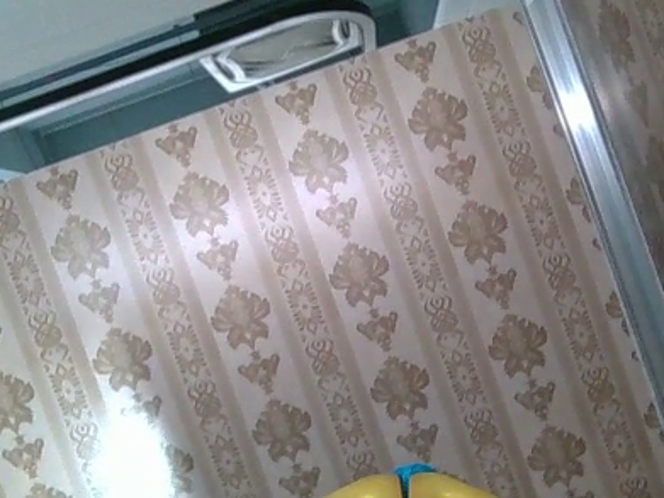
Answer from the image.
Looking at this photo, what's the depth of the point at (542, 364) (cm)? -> About 72.7 cm.
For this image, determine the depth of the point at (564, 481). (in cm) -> Somewhere near 72.6 cm.
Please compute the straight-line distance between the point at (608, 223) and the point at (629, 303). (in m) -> About 0.091 m, straight-line.
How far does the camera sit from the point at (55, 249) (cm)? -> That's 76.6 cm.
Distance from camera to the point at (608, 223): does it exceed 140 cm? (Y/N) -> N
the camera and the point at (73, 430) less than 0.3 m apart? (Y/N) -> N
